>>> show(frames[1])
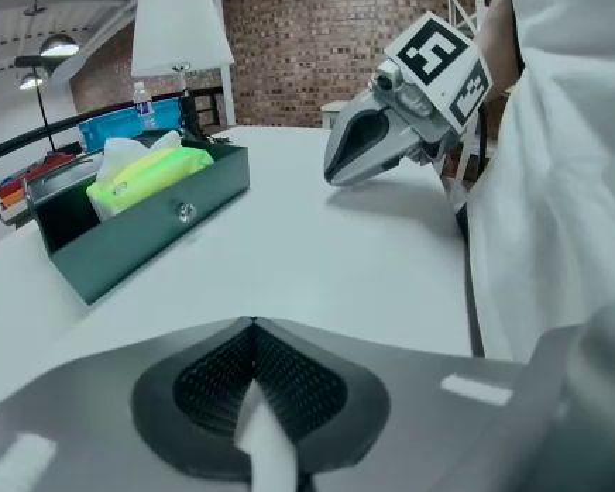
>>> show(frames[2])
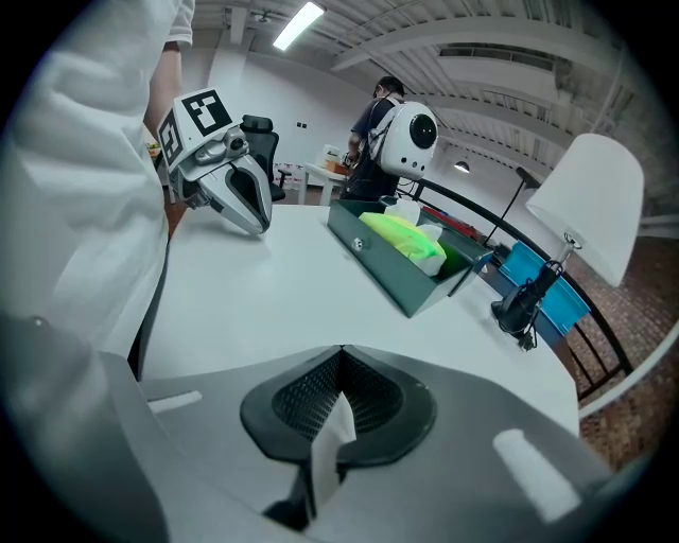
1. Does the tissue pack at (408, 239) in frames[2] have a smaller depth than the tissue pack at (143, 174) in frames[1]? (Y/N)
N
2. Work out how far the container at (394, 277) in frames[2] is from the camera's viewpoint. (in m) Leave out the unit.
0.196
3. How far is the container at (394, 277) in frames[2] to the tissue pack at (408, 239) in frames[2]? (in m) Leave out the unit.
0.058
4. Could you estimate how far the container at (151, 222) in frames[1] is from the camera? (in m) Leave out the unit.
0.153
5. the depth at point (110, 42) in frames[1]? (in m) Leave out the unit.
1.385
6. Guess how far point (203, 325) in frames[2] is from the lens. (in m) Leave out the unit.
0.114
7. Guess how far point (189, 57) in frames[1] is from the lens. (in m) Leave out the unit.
0.247
